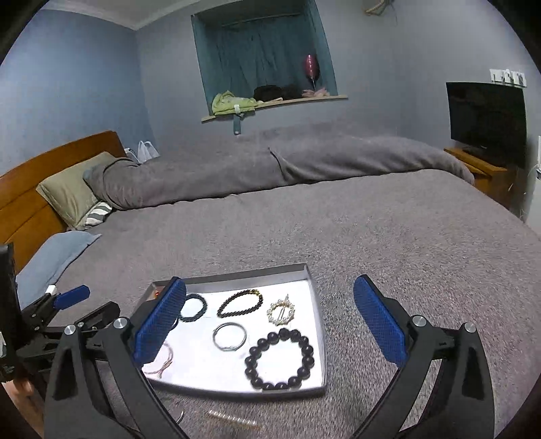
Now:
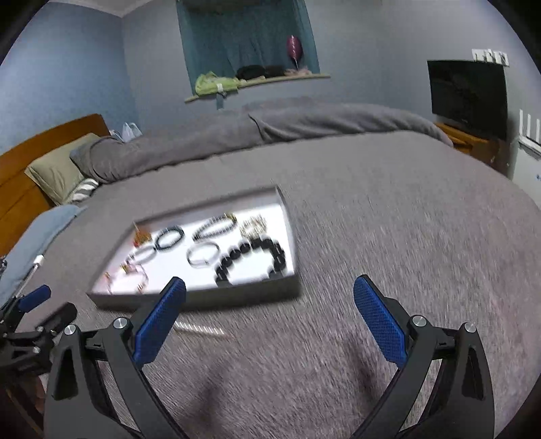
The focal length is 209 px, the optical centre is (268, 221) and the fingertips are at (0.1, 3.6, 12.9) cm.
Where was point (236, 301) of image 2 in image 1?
[267, 399]
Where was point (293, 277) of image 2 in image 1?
[322, 387]
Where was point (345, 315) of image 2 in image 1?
[363, 413]
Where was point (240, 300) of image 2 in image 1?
[271, 398]
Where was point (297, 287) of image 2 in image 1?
[324, 391]
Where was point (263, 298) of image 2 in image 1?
[292, 398]
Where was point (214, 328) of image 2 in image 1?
[246, 419]
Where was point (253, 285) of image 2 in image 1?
[285, 393]
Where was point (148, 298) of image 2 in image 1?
[178, 389]
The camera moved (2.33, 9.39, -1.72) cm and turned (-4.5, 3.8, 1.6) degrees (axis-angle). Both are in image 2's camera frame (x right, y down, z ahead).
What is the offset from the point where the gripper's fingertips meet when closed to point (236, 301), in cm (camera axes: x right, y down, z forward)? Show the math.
Match in image 1: (267, 399)
Lens distortion: too large to triangulate
Estimated depth ≈ 18.5 cm
Right of the camera ≈ -3.1 cm
Down from the camera ≈ 7.6 cm
Offset = (right, down, depth) - fingertips = (-3.1, 7.6, 18.5) - (0.1, 3.6, 12.9) = (-3.2, 4.0, 5.6) cm
Between the fingers? no
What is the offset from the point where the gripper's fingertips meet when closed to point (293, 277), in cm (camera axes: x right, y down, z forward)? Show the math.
Match in image 1: (322, 387)
Lens distortion: too large to triangulate
Estimated depth ≈ 17.2 cm
Right of the camera = (x - centre x) * depth / focal length = (293 - 268) * 17.2 / 209 = 2.1 cm
Down from the camera = (y - centre y) * depth / focal length = (277 - 221) * 17.2 / 209 = 4.6 cm
Offset = (right, down, depth) - fingertips = (2.1, 4.6, 17.2) - (0.1, 3.6, 12.9) = (2.0, 1.0, 4.3) cm
Between the fingers? no
